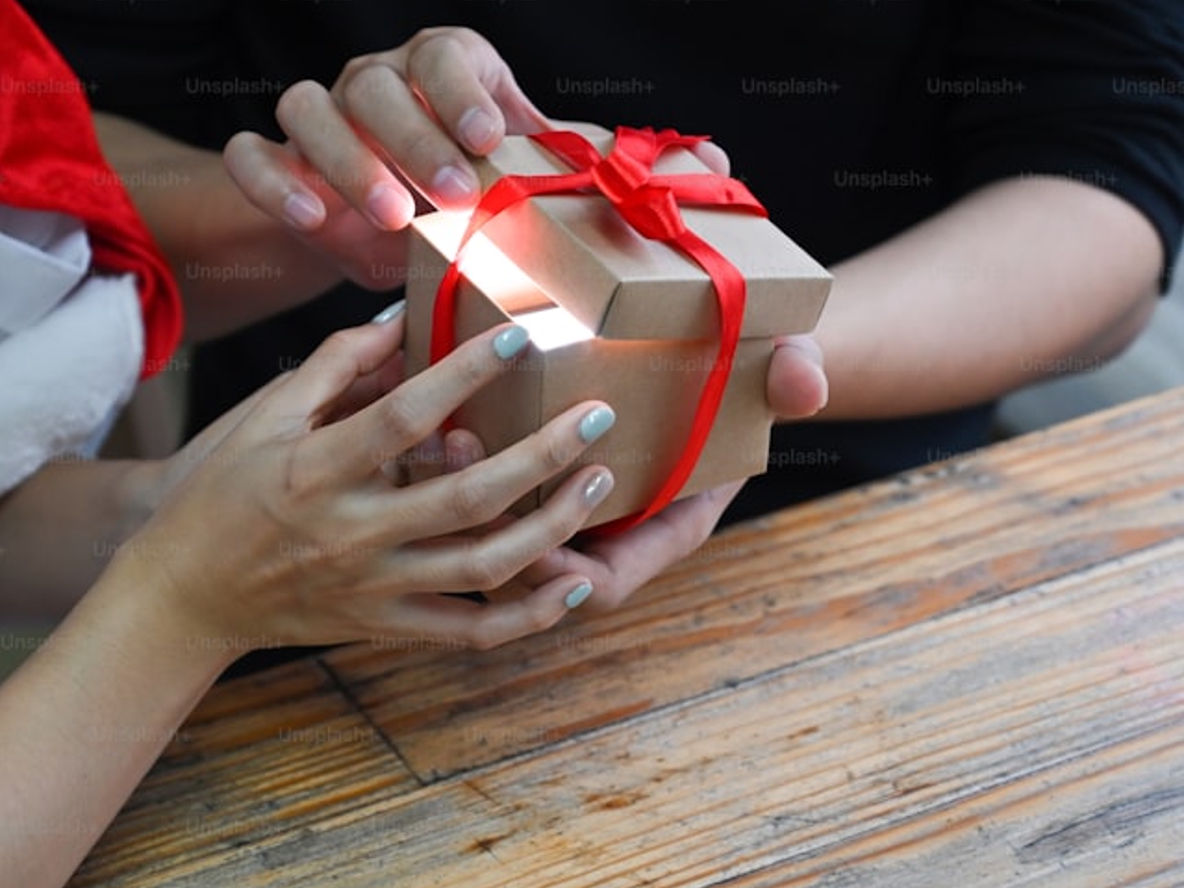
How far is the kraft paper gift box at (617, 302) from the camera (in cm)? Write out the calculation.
Endpoints: (405, 305), (826, 305)
Real size ~ 21.3 cm
Size in the image = 826 - 405 = 421 px
Focal length ~ 1750 px
Depth = focal length * real size / size in the image = 1750 * 21.3 / 421 = 88.5 cm
